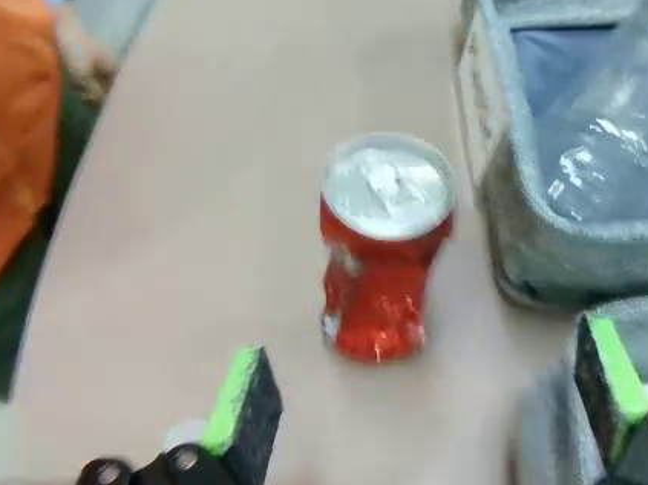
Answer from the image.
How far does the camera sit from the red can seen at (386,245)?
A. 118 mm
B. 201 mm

B

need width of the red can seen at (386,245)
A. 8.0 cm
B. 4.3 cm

B

